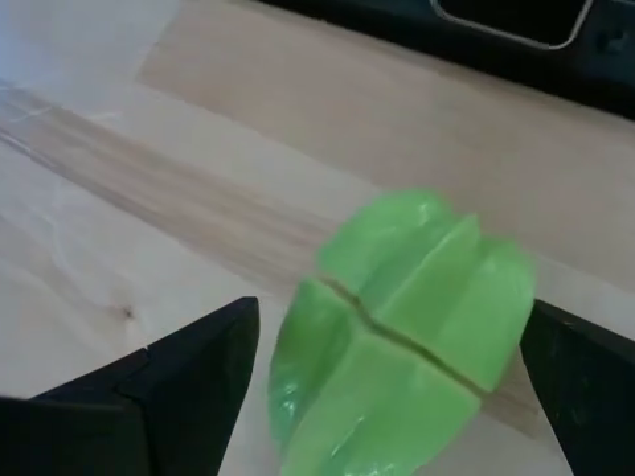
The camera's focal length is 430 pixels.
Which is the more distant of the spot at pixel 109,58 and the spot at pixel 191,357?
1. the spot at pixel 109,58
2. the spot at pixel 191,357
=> 1. the spot at pixel 109,58
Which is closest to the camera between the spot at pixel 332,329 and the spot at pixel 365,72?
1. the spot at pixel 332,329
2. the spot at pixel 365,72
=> 1. the spot at pixel 332,329
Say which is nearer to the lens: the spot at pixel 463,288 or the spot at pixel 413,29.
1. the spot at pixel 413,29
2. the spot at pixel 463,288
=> 2. the spot at pixel 463,288
